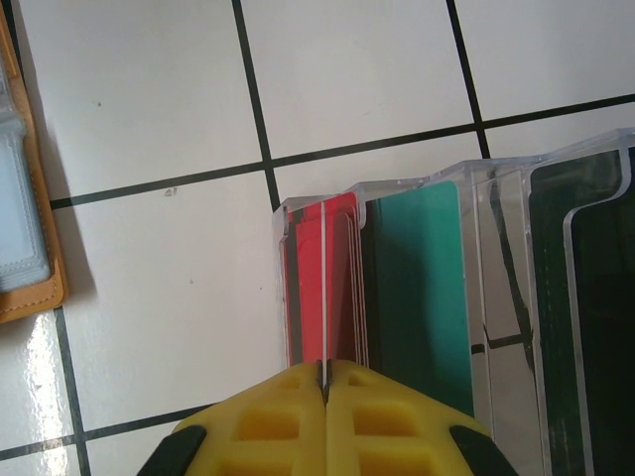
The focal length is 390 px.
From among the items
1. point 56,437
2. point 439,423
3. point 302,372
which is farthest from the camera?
point 56,437

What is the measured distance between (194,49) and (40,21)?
0.069 metres

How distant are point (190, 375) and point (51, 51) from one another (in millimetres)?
156

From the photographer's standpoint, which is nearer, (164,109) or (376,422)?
(376,422)

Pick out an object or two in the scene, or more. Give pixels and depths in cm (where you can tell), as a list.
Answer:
- organizer (497, 179)
- card holder (35, 293): 15.6 cm

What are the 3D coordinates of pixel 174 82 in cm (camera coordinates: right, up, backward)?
(-6.4, 7.2, -17.5)

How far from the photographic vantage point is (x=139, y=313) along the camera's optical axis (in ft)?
0.550

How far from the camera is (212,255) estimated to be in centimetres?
17.1

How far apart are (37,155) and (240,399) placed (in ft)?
0.504

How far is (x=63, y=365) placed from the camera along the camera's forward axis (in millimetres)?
164

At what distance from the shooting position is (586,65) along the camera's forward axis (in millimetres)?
186

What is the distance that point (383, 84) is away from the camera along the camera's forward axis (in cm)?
18.0

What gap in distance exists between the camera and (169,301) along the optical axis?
16.9cm

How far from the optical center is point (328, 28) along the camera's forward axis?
0.181 meters

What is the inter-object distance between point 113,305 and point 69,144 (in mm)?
74

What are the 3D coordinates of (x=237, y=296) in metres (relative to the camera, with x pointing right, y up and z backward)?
(-0.035, -0.023, -0.170)

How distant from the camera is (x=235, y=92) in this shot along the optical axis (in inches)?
6.93
